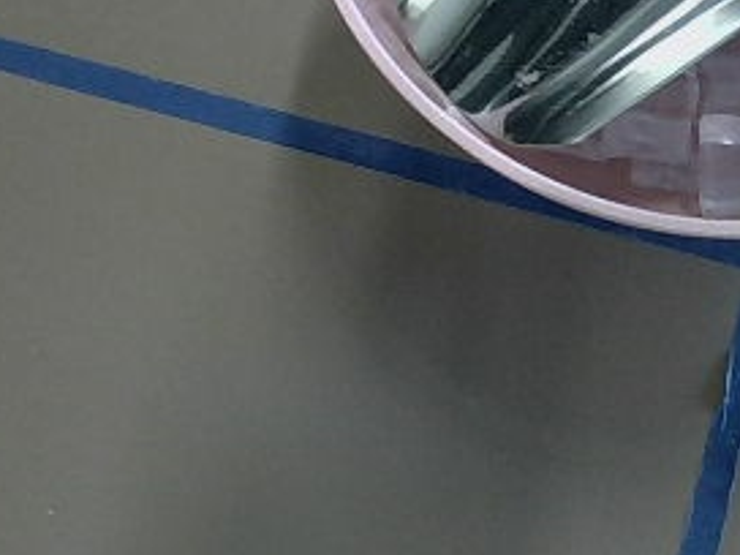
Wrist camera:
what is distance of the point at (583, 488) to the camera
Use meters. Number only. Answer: 0.352
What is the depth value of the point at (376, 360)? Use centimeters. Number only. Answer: 36.5
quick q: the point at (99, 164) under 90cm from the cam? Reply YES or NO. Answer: YES
